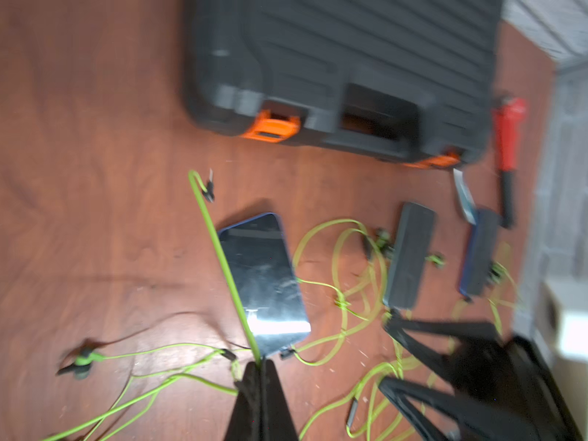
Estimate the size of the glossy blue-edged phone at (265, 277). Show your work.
True span ≈ 14.7 cm
Endpoints: (246, 220), (288, 345)
Span in pixels = √((288 − 246)² + (345 − 220)²) = 132 px
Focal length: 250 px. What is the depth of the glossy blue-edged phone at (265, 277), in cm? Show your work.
Depth = focal length × true span / span in pixels = 250 × 14.7 / 132 = 27.8 cm
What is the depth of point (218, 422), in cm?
27.7
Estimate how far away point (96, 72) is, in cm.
20.5
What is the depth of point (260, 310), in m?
0.274
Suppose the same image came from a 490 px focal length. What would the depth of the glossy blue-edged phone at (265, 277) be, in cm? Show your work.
Depth = focal length × true span / span in pixels = 490 × 14.7 / 132 = 54.6 cm
